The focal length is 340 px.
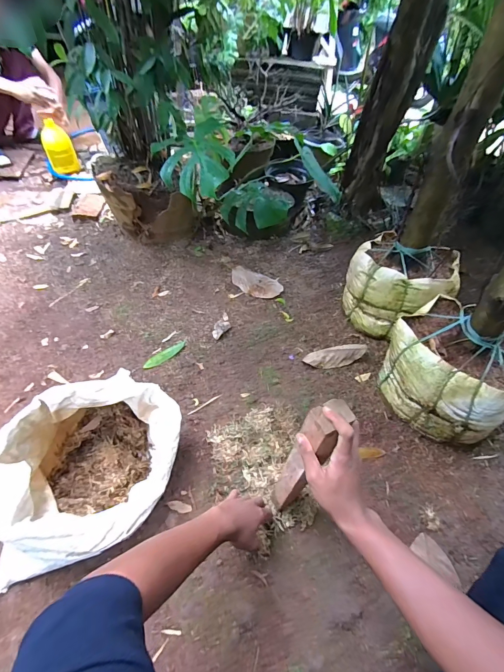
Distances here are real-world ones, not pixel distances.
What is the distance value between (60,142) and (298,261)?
1.444m

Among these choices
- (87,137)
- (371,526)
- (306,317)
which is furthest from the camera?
(87,137)

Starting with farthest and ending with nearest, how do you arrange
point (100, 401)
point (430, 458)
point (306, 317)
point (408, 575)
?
point (306, 317) → point (430, 458) → point (100, 401) → point (408, 575)

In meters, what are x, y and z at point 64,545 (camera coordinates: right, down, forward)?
(-0.286, 0.320, 0.516)

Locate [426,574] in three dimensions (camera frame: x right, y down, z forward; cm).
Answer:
(19.7, 26.8, 38.0)

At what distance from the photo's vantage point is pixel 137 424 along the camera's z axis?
792 mm

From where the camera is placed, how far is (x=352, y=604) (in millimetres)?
609

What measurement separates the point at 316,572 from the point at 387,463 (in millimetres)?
297

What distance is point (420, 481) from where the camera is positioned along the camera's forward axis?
77.6 centimetres

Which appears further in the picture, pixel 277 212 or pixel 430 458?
pixel 277 212

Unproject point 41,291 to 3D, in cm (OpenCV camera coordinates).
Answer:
(-73.0, -15.5, 116.9)

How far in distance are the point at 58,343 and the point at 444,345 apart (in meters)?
1.064

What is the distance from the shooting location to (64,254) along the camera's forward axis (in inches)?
53.05

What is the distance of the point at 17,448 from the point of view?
593 millimetres

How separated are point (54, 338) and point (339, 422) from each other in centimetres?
93.3

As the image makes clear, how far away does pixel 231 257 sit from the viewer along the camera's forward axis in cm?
136.7

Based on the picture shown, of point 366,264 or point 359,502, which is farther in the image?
point 366,264

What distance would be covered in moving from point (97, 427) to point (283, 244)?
1.051 meters

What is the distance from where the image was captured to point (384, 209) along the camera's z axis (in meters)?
1.613

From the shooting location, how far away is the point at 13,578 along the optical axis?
1.963ft

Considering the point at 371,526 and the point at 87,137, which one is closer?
the point at 371,526

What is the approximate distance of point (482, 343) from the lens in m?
0.731

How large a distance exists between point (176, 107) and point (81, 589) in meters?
1.114
